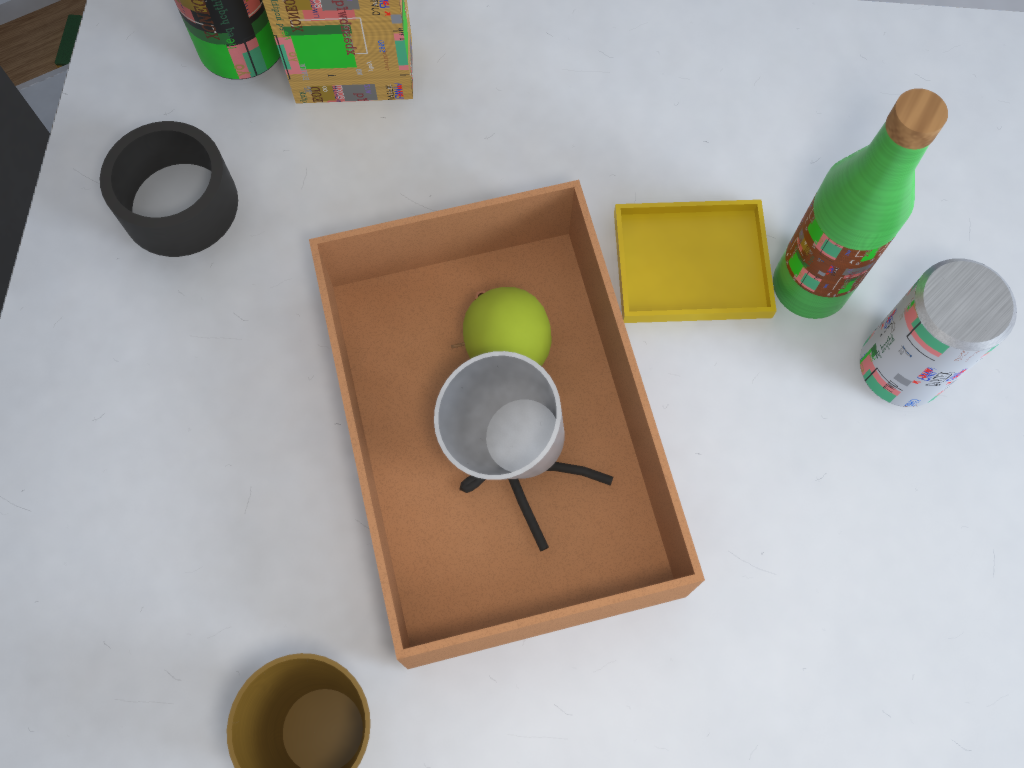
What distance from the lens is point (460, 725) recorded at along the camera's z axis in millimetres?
701

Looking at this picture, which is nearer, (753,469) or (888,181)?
(888,181)

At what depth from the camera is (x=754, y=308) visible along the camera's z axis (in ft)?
2.595

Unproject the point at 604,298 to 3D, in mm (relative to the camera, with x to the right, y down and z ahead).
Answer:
(66, -61, 742)

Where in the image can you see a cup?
(500,417)

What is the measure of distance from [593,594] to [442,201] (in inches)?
13.14

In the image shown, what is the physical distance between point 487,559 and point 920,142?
39.0 centimetres

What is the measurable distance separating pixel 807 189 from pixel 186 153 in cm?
50.1

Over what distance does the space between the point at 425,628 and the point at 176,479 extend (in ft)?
0.700

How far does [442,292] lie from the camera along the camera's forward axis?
2.645 ft

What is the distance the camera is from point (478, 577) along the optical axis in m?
0.732

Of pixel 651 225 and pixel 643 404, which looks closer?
pixel 643 404

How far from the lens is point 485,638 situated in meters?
0.656

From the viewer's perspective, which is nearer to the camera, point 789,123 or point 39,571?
point 39,571

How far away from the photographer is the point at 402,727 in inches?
27.57

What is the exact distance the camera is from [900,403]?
769 millimetres

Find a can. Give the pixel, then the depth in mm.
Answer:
(938, 332), 669 mm

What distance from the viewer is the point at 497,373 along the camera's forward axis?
0.714 meters

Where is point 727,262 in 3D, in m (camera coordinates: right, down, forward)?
(0.169, -0.095, 0.816)
